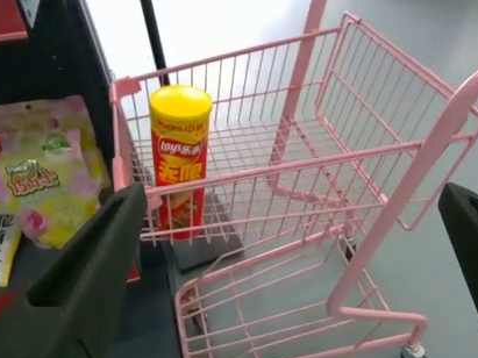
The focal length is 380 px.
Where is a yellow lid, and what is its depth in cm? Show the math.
Pixel: (182, 104)
Edge pixels: (150, 103), (212, 103)
Span in pixels = 212 - 150 = 62 px
Physical span: about 6.6 cm
Distance from the camera = focal length * physical span / span in pixels = 380 * 6.6 / 62 = 40.5 cm
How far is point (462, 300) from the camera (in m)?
1.196
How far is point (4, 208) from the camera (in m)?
0.694
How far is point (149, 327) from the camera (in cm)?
96.6
